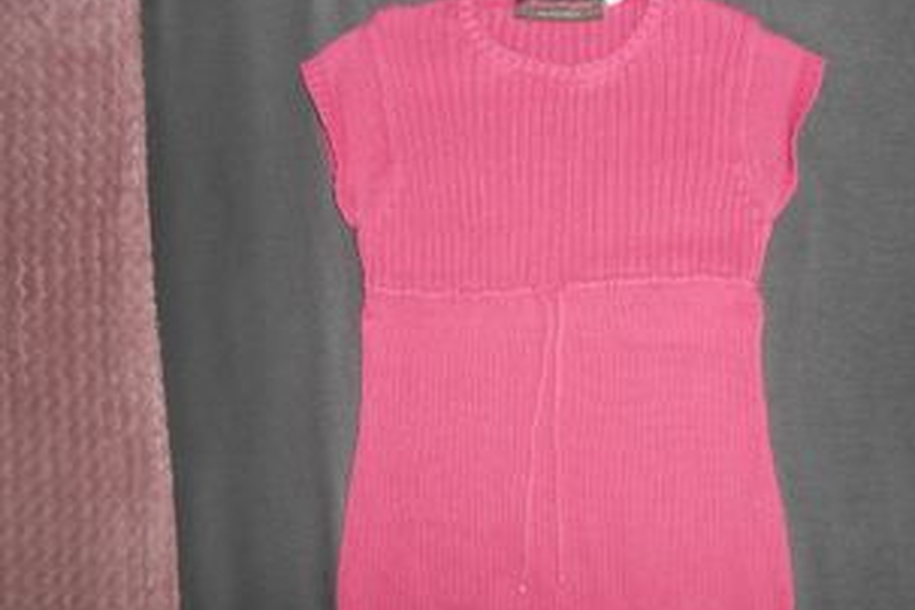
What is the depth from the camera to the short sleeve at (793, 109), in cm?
74.0
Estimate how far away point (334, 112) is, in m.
0.729
